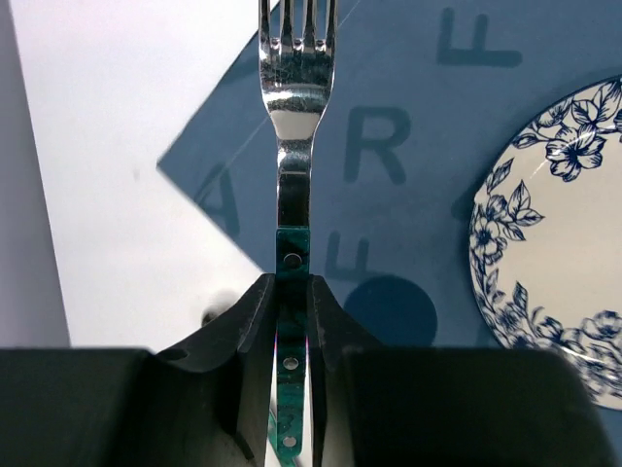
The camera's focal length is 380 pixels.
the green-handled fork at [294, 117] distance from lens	12.6 cm
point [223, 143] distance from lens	30.6 cm
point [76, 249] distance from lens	35.0 cm
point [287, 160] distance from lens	13.1 cm
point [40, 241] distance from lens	36.4 cm
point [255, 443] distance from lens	9.1 cm
